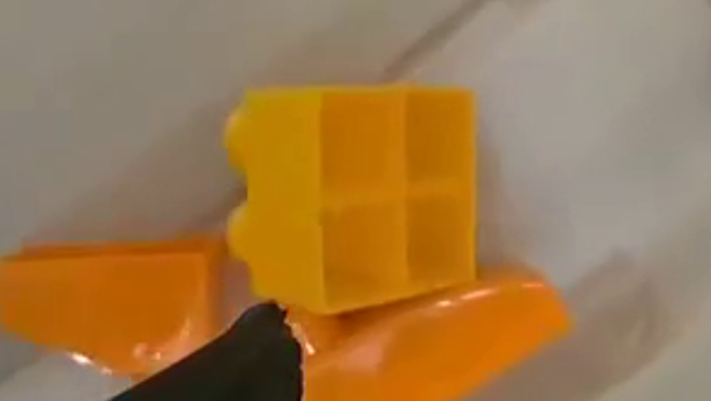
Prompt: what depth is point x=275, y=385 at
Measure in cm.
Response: 9.3 cm.

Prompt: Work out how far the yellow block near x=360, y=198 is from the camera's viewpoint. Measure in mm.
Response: 229 mm.

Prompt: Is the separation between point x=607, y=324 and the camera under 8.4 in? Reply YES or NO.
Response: NO.

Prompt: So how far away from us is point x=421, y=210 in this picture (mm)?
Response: 246 mm.

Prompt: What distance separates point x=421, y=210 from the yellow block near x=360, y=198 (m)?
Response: 0.026 m.

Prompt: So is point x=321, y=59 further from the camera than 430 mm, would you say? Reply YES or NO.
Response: NO.

